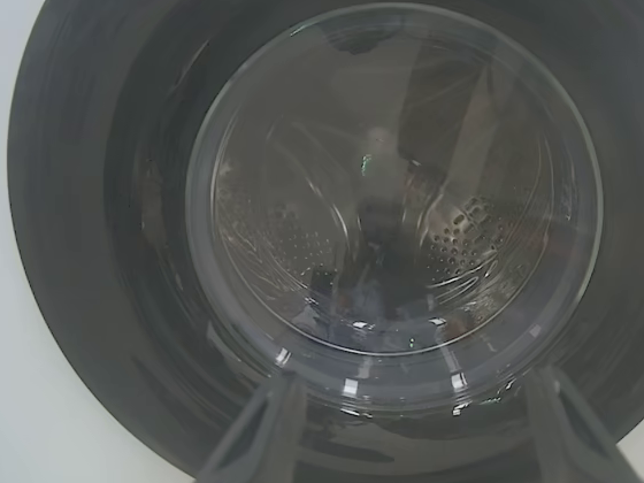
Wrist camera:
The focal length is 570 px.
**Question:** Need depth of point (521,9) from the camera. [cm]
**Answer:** It's roughly 32.3cm from the lens.

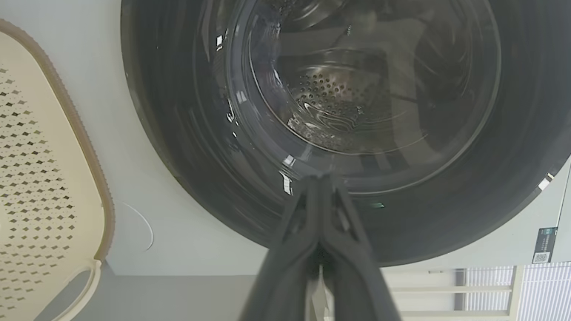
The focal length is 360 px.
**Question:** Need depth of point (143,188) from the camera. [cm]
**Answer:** It's roughly 52.3cm from the lens.

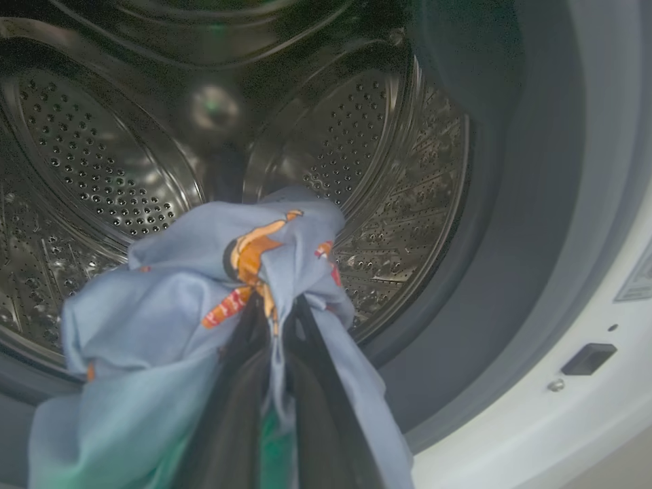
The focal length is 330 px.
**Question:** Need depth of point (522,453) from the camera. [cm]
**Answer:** It's roughly 20.3cm from the lens.

